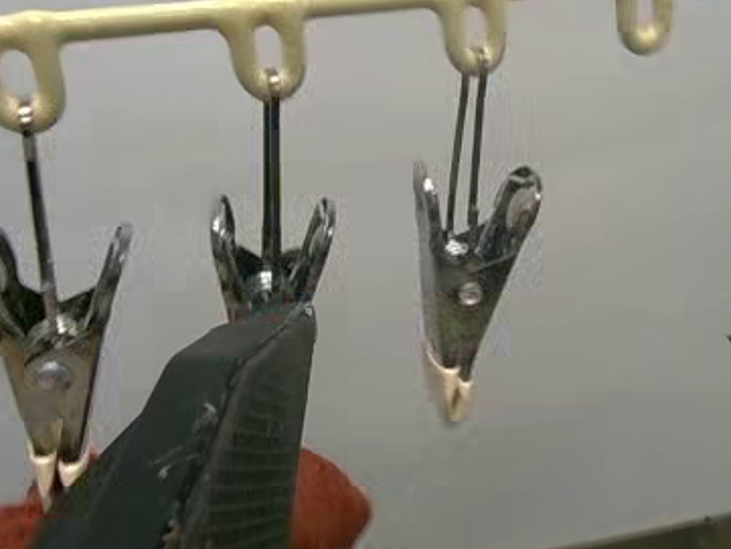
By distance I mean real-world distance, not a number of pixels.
Straight-line distance, point 193,11 to point 1,29: 38 millimetres.
Straight-line distance, point 286,371 to point 527,195: 168 millimetres.
Straight-line distance, point 61,434 to point 250,489: 165 millimetres.
Measured from the camera, point 61,434 is 225 millimetres away.
Between point 1,29 and point 286,371, the one lying at greater depth is point 1,29.
The distance from the camera to point 250,489 is 77 millimetres.
Of the pair point 179,375 and point 527,195, the one farther out is point 527,195.
